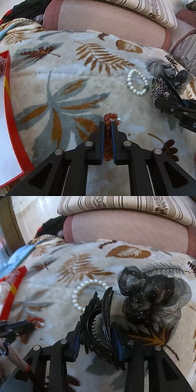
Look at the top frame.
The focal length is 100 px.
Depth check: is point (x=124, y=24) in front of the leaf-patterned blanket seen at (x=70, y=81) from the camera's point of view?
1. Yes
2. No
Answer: 2. No
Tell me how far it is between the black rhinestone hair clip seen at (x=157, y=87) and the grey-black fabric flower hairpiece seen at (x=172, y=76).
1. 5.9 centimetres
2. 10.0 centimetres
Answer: 1. 5.9 centimetres
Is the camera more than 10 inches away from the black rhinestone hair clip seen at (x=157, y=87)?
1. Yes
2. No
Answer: 2. No
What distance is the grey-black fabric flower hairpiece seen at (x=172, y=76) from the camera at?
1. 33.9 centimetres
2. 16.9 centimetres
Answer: 2. 16.9 centimetres
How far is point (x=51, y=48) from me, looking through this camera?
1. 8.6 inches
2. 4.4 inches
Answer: 1. 8.6 inches
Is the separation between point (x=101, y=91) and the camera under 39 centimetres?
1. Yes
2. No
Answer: 1. Yes
